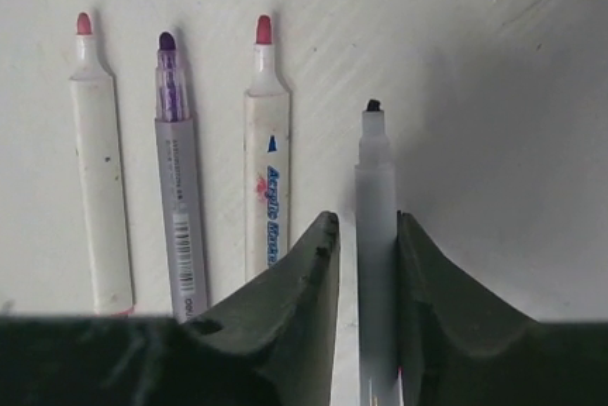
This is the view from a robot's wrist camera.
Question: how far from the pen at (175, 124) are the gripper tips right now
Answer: It's 65 mm.

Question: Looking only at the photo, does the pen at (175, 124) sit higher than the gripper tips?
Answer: Yes.

